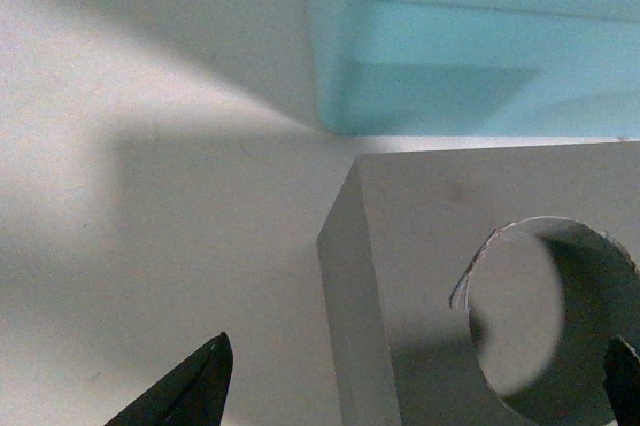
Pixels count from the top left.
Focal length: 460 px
1. Does the ray from the fingers go within 0.31 in of the cube at (425, 239)?
No.
2. Let me know the depth of the cube at (425, 239). Answer in inches. No need to be exact.
Roughly 4 in.
